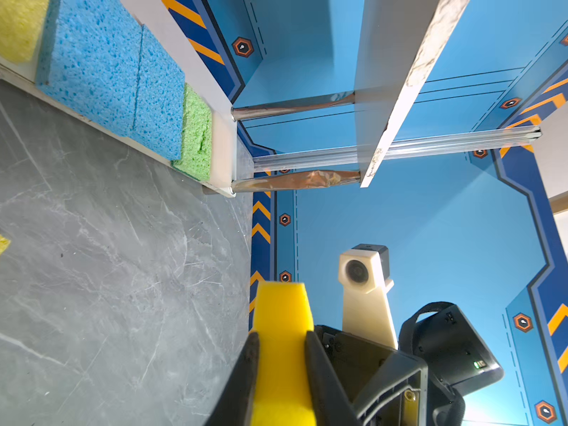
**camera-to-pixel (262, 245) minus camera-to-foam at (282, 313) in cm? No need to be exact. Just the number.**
78

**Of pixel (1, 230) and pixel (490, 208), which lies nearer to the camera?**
pixel (1, 230)

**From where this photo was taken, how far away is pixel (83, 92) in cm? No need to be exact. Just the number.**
19

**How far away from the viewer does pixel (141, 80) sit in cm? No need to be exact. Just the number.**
25

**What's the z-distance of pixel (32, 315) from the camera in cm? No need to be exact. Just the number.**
22

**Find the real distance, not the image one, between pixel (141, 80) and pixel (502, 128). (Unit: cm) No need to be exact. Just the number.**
102

